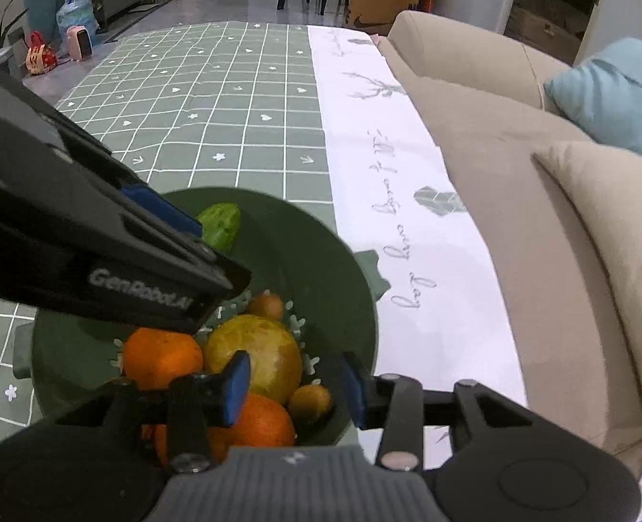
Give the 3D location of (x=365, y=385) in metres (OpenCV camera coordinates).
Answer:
(0.013, 0.037, 0.100)

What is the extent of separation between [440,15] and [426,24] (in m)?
1.919

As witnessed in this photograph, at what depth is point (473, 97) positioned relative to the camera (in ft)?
1.930

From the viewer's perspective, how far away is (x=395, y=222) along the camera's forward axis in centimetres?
34.4

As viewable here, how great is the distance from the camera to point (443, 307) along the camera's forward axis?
289 mm

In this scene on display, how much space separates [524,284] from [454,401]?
29.1 centimetres

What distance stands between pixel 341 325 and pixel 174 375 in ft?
0.327

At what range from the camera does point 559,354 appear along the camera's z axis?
274 millimetres

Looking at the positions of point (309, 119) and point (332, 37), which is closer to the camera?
point (309, 119)

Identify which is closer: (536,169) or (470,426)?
(470,426)

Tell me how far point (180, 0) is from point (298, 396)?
12.682 ft

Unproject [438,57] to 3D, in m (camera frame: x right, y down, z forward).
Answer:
(0.265, -0.448, 0.666)

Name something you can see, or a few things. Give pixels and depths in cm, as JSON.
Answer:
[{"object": "worktop", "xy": [206, 97], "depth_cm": 46.5}, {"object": "green bowl", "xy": [349, 287], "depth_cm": 20.6}]

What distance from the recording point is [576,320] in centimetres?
29.6

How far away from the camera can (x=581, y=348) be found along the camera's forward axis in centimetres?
27.9

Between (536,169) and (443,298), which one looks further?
(536,169)

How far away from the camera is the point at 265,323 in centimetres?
20.2

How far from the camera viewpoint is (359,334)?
0.190 metres
